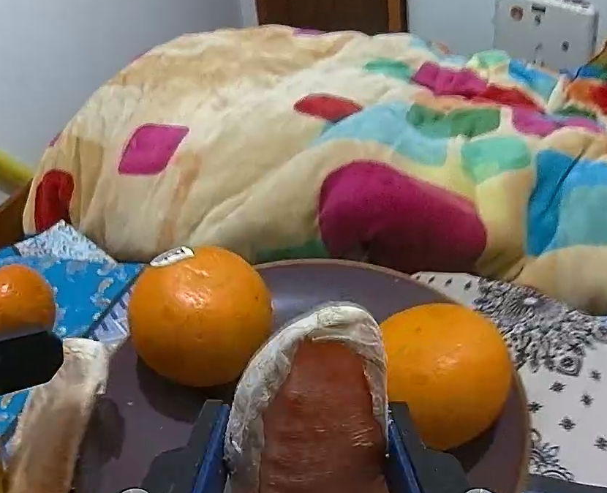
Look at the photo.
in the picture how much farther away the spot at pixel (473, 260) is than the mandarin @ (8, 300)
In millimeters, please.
~268mm.
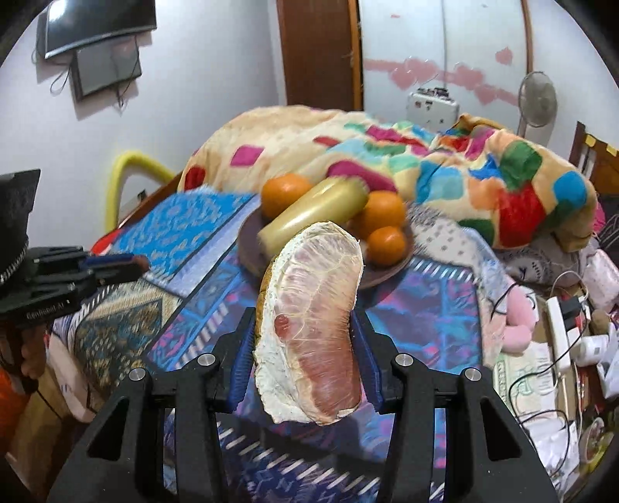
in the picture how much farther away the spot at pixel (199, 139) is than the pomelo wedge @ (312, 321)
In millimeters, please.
~1395mm.
